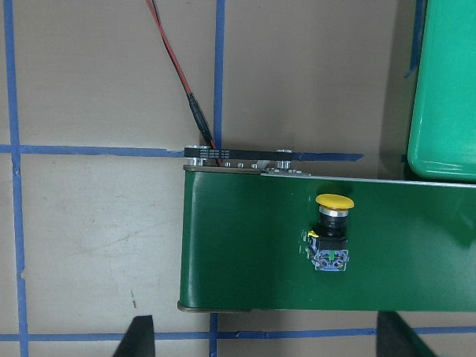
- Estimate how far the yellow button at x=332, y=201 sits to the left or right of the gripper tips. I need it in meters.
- That's 0.090 meters to the right.
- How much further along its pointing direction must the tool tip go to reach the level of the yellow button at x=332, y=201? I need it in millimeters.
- Close to 231 millimeters.
